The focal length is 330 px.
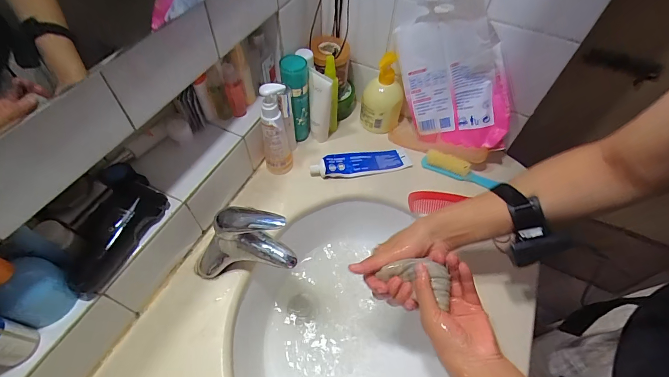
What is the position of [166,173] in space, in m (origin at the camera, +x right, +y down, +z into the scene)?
(-0.275, -0.024, 0.538)

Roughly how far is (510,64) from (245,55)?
44.5cm

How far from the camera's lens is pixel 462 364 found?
1.176 ft

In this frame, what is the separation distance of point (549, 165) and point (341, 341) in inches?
17.61

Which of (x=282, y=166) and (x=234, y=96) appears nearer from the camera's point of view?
(x=234, y=96)

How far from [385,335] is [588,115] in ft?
2.067

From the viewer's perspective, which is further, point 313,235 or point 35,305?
point 313,235

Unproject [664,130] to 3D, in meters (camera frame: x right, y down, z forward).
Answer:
(0.315, -0.055, 0.312)

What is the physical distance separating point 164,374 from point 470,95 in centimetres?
66.1

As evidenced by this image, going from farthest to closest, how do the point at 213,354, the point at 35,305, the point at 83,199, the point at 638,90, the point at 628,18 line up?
the point at 638,90 → the point at 628,18 → the point at 213,354 → the point at 83,199 → the point at 35,305

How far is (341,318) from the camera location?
63.1cm

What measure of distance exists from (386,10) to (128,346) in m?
0.697

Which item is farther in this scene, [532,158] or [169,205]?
[532,158]

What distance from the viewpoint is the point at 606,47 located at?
0.585 m

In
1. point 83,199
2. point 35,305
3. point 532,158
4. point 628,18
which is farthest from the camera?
point 532,158

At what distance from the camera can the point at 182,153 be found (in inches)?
21.22

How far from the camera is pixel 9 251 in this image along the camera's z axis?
351 millimetres

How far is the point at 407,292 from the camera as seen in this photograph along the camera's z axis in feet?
1.406

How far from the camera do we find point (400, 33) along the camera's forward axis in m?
0.587

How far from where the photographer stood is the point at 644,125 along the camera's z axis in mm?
326

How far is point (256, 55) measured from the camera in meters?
0.561

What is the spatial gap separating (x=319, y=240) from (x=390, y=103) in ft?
1.045

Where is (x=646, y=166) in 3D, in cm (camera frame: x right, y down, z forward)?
(32.3, -2.3, 33.9)
